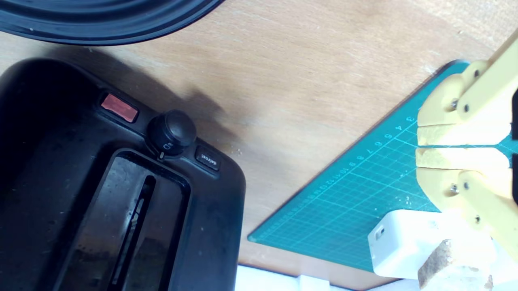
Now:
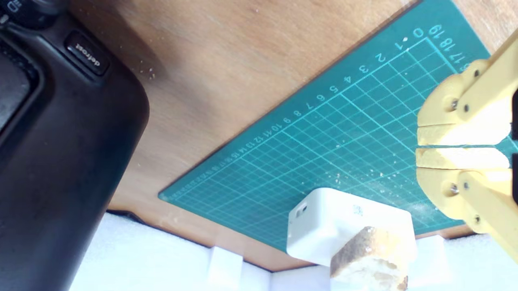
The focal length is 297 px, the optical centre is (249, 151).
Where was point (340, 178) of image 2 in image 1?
[409, 199]
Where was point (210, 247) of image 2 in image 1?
[297, 276]
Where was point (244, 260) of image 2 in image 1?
[331, 284]
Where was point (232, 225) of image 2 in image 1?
[315, 254]
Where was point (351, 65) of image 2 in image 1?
[399, 118]
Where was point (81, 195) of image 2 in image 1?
[226, 258]
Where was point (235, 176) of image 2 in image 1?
[313, 213]
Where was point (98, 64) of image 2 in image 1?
[215, 163]
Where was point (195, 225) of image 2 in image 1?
[281, 258]
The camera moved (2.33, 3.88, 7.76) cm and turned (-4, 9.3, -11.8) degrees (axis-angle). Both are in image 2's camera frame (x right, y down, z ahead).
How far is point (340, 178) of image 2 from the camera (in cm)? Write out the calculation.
Same point in image 1: (409, 199)
Lens distortion: small
Corrected for the turn = (409, 199) rotated by (4, -9.3, 11.8) degrees = (340, 200)
Shift in y = 200 - 178 = 22 px
Pixels from centre = 200 - 151 = 49 px
Depth = (focal length * move down - pixels from centre * move ahead) / shift = (297 * 3.88 - 49 * 7.76) / 22 = (1152.36 - 380.24) / 22 = 772.12 / 22 = 35.1 cm
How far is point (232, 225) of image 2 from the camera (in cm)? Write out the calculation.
Same point in image 1: (315, 254)
Lens distortion: small
Corrected for the turn = (315, 254) rotated by (4, -9.3, 11.8) degrees = (246, 236)
Shift in x = 246 - 232 = 14 px
Pixels from centre = 246 - 249 = -3 px
Depth = (focal length * move right - pixels from centre * move ahead) / shift = (297 * 2.33 - (-3) * 7.76) / 14 = (692.01 - (-23.28)) / 14 = 715.29 / 14 = 51.1 cm
